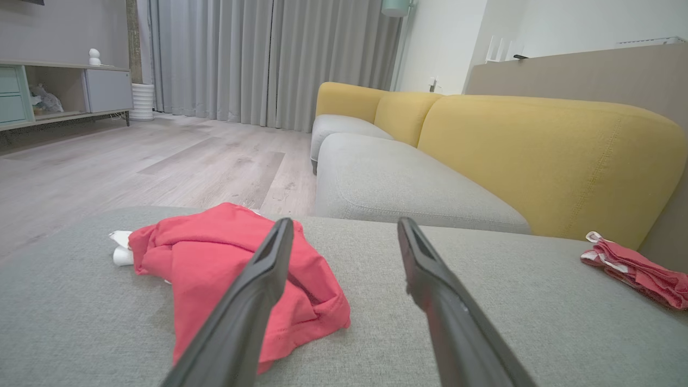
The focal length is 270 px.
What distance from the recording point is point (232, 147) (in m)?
2.246

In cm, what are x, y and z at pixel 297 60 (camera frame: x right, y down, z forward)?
(-56.7, -162.7, 330.2)

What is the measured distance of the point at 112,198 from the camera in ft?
3.653

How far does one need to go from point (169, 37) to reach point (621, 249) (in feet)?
13.391

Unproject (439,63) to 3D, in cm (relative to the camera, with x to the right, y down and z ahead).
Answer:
(77.6, -105.8, 218.2)

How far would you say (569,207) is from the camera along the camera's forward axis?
0.680 m

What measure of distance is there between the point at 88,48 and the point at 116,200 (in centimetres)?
206.6

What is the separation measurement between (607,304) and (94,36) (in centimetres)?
351.1

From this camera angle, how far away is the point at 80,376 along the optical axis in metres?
0.161

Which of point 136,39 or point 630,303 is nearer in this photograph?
point 630,303

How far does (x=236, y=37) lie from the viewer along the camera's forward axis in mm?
3140

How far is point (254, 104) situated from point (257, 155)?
5.185ft

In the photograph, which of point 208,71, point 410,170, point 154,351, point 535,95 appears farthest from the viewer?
point 208,71

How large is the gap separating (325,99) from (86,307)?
9.058ft

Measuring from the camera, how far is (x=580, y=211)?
0.666m

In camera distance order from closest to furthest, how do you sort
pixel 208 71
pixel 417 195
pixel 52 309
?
pixel 52 309, pixel 417 195, pixel 208 71

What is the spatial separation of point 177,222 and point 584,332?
0.433 metres

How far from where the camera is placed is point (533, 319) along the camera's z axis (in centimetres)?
26.7

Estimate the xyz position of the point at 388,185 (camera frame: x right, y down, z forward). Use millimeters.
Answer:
(122, -21, 728)

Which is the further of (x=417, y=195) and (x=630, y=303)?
(x=417, y=195)

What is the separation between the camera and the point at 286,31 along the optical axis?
10.449 feet

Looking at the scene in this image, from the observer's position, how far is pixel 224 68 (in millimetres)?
3230
